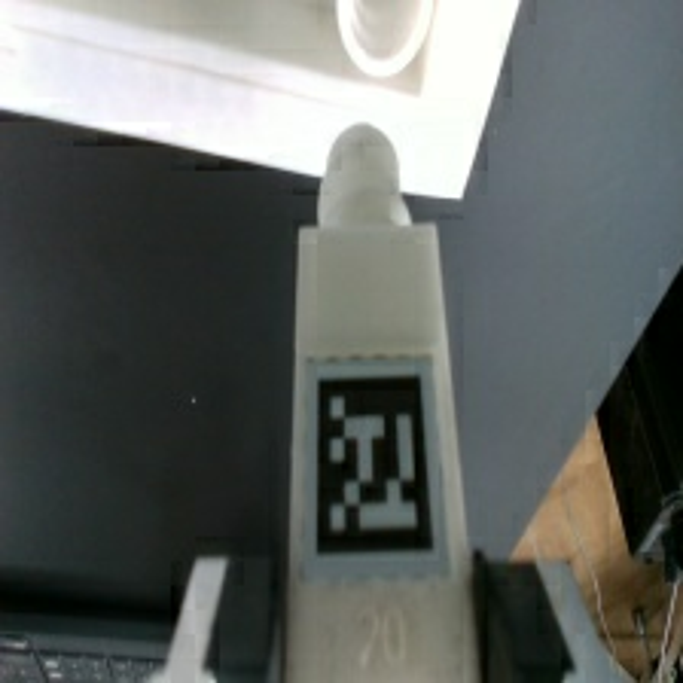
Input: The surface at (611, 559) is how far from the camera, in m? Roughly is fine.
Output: 2.05m.
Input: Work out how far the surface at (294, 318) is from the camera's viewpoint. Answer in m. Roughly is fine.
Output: 0.29m.
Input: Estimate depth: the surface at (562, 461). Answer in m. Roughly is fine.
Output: 0.38m.
